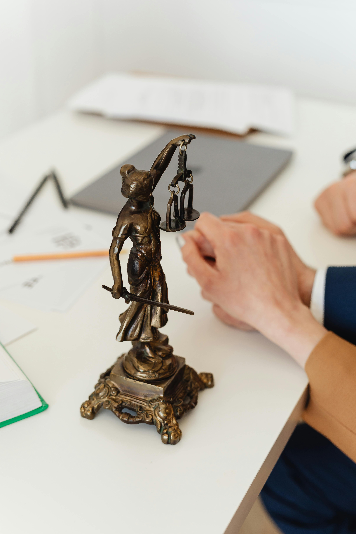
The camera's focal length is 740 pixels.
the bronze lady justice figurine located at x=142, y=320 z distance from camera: 50cm.
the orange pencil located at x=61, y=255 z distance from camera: 69cm.
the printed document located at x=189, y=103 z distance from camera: 104cm.
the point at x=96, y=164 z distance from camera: 88cm.
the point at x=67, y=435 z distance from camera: 51cm.
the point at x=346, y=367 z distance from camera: 55cm.
